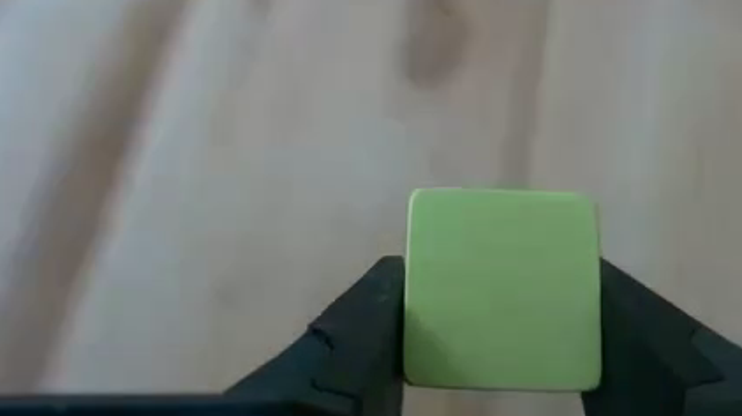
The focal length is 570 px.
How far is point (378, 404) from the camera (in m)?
0.076
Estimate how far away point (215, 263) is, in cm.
13.5
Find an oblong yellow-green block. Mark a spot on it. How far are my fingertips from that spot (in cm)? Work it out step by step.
Where the fingertips would meet: at (490, 286), depth ≈ 11.0 cm
Oblong yellow-green block: at (501, 328), depth ≈ 8.6 cm
Forward = object depth − fingertip depth = 8.6 − 11.0 = -2.4 cm
Right of the fingertips ≈ 0.0 cm
Down from the fingertips ≈ 0.2 cm
Straight-line distance = √(forward² + right² + down²) = √((-2.4)² + 0.0² + 0.2²) = 2.4 cm
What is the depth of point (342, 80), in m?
0.152
